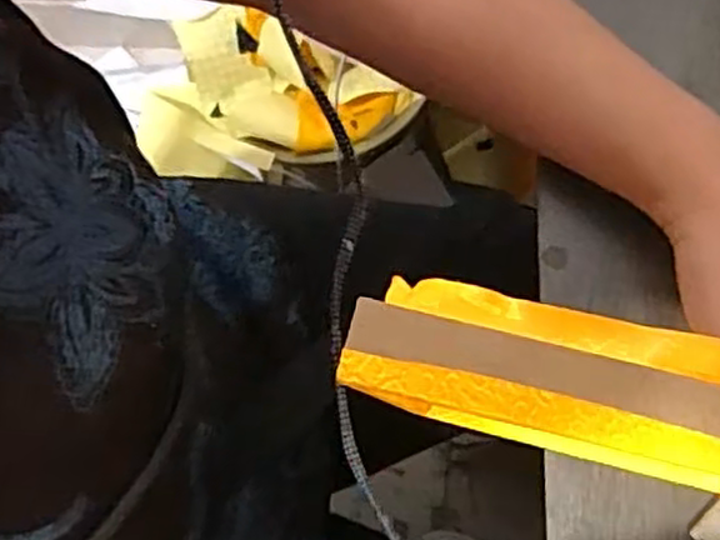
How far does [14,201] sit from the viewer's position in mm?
248

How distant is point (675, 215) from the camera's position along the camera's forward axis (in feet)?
1.032

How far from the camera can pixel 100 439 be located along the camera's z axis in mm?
269

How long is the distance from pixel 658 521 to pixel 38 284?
24.9cm

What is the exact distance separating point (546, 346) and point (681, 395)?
0.034 metres

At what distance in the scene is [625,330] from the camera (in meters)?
0.203

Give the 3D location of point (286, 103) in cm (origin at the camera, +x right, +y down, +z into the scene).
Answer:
(-6.9, -16.6, 88.4)

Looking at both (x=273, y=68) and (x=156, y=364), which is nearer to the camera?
(x=156, y=364)

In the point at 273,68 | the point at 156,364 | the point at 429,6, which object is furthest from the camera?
the point at 273,68

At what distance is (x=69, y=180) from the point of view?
0.876 ft

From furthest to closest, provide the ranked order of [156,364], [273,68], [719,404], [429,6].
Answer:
[273,68], [429,6], [156,364], [719,404]

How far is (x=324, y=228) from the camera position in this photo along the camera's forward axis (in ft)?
1.794

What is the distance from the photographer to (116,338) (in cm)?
27.5

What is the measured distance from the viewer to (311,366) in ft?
1.645

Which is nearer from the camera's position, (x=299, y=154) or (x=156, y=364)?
(x=156, y=364)

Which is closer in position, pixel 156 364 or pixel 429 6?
pixel 156 364

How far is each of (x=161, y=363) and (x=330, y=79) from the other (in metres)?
0.633

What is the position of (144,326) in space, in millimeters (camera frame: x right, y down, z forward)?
(-65, 18, 284)

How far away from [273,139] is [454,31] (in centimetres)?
55.8

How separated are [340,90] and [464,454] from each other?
44.4cm

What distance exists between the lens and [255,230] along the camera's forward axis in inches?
21.34

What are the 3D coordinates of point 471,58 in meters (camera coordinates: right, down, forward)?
(0.046, -0.086, 0.349)

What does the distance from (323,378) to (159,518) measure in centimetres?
21.0
